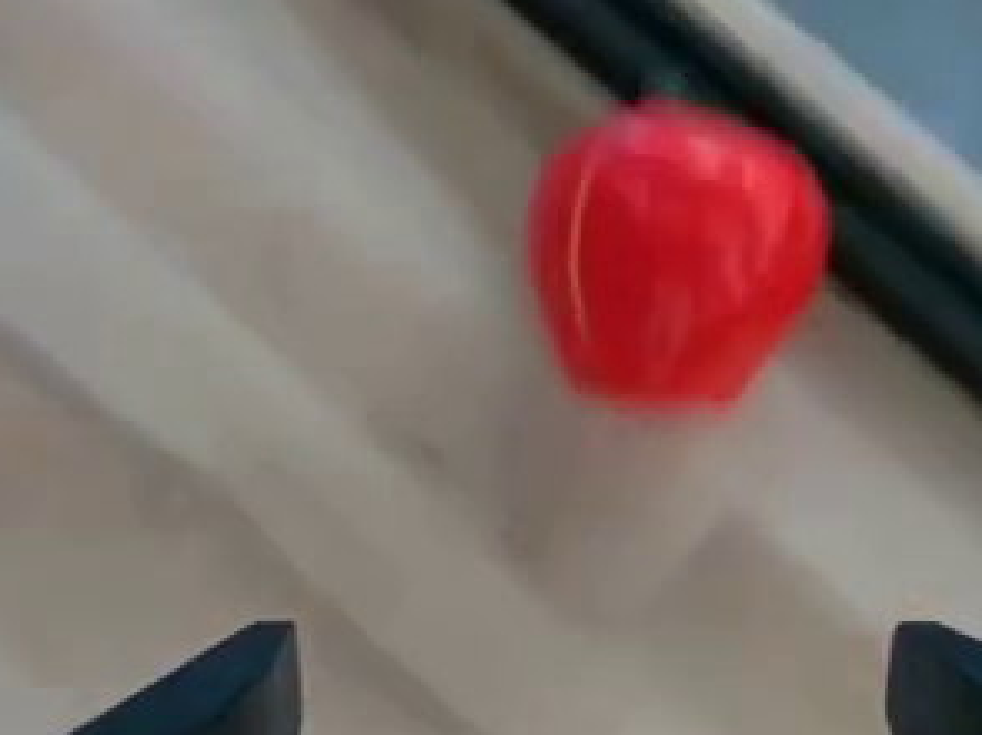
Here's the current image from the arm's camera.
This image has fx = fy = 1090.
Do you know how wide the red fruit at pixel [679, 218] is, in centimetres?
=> 5.6 centimetres.
